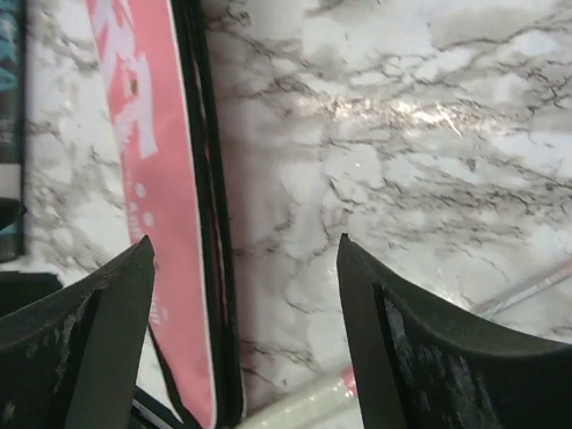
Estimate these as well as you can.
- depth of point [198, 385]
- 34.3 cm from the camera.
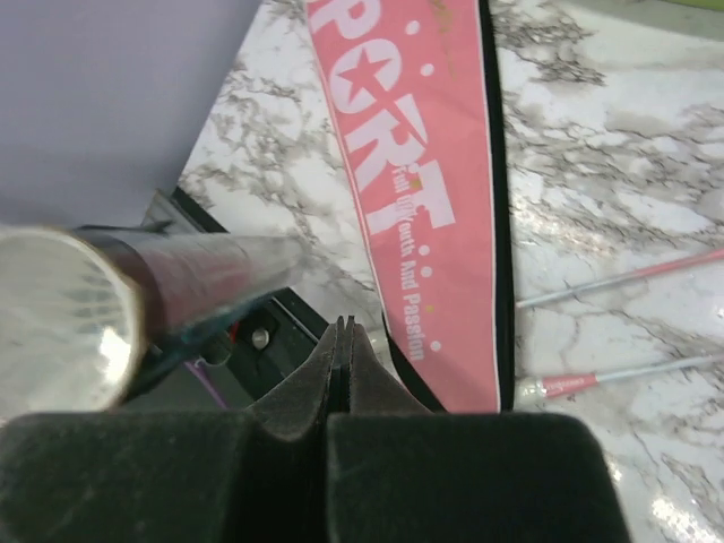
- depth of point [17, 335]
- 13.6 cm from the camera.
